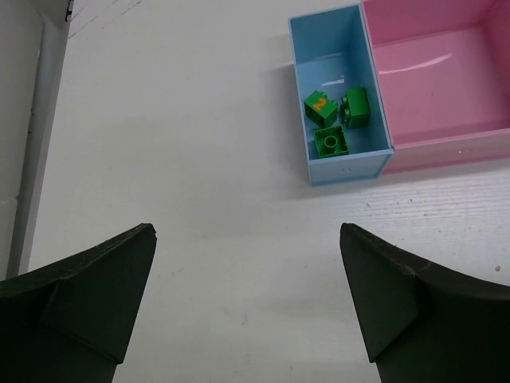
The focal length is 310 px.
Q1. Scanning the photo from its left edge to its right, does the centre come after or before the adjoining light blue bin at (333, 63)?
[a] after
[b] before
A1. b

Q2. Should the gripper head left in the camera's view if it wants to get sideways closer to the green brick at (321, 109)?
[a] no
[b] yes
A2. a

